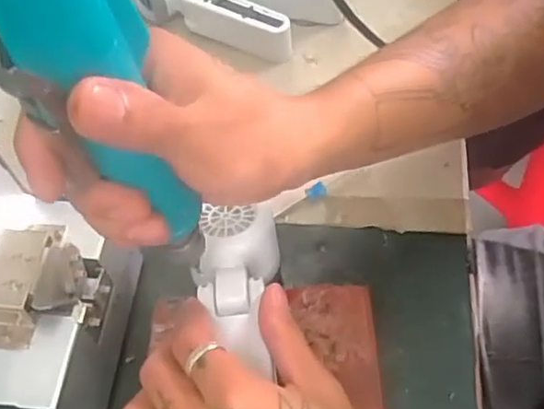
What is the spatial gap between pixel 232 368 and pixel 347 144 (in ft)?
0.39

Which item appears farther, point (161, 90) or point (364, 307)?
point (364, 307)

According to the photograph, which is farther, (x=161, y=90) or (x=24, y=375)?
(x=24, y=375)

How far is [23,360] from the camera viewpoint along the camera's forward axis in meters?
0.34

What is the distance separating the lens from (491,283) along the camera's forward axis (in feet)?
1.94

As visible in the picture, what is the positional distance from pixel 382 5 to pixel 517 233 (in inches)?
10.34

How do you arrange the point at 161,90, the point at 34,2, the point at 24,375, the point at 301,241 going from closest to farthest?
the point at 34,2
the point at 161,90
the point at 24,375
the point at 301,241

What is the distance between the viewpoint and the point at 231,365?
0.988ft

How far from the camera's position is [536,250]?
0.59 m

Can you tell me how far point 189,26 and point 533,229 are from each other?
0.39 m

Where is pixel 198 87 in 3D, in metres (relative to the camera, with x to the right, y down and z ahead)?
(-0.030, -0.048, 0.255)

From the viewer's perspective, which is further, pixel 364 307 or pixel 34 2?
pixel 364 307

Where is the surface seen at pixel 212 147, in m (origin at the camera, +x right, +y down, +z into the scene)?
(-0.023, -0.022, 0.243)

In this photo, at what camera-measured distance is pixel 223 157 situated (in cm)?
24.8

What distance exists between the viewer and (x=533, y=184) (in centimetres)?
110.9

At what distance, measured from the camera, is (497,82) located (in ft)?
1.18

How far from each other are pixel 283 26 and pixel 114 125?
31.9 cm

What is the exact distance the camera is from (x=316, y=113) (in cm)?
30.0

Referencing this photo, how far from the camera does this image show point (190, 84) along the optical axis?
25.5cm

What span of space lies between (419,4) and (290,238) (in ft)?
0.88

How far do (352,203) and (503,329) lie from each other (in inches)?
8.46

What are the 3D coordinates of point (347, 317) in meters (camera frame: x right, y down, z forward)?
(0.045, 0.065, 0.377)

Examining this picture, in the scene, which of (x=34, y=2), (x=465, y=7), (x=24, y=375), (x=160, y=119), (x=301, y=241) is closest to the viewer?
(x=34, y=2)
